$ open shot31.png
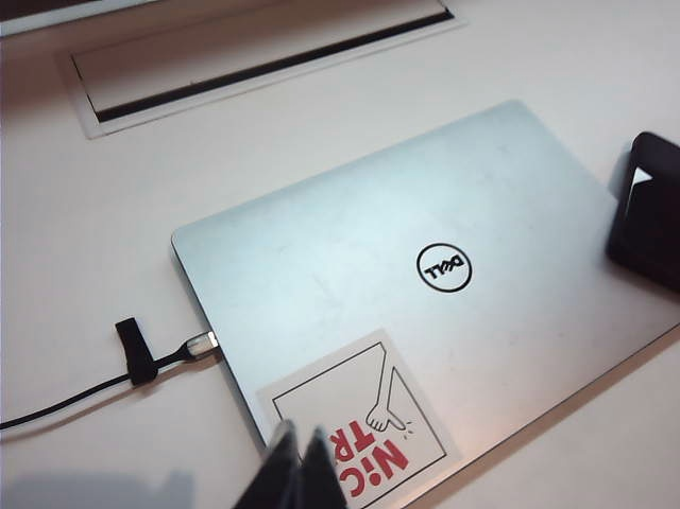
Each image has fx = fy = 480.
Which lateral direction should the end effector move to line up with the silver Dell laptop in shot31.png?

right

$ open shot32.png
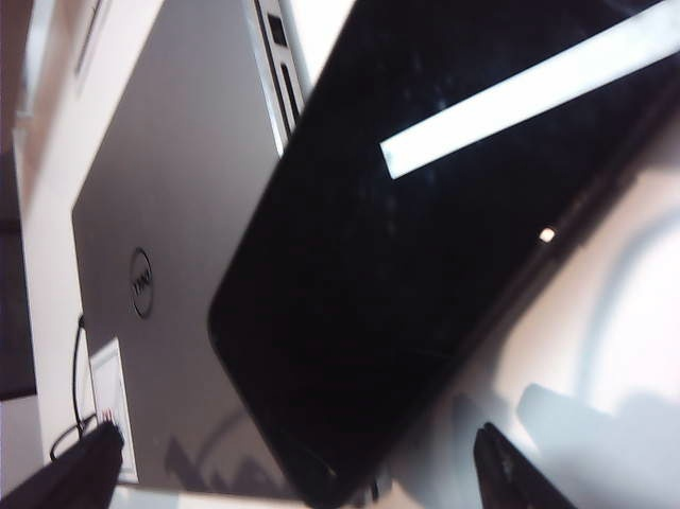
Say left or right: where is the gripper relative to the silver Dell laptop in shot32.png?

right

